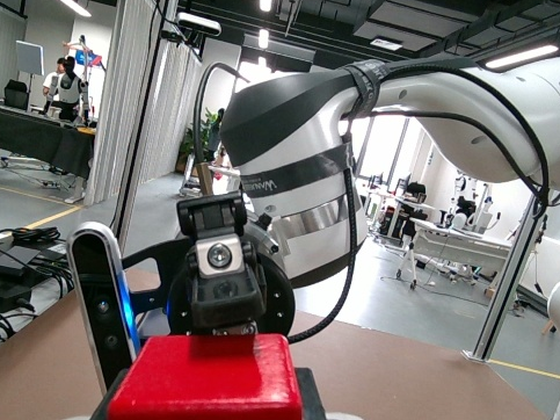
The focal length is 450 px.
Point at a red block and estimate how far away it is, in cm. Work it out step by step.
Location: (206, 414)
Edges: (109, 414), (302, 414)
Apparent size = 302 − 109 = 193 px
Physical size ≈ 4.9 cm
Depth = focal length × physical size / apparent size = 450 × 4.9 / 193 = 11.4 cm
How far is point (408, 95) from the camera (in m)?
0.417
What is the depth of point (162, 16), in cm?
124.5
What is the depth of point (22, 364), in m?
0.794
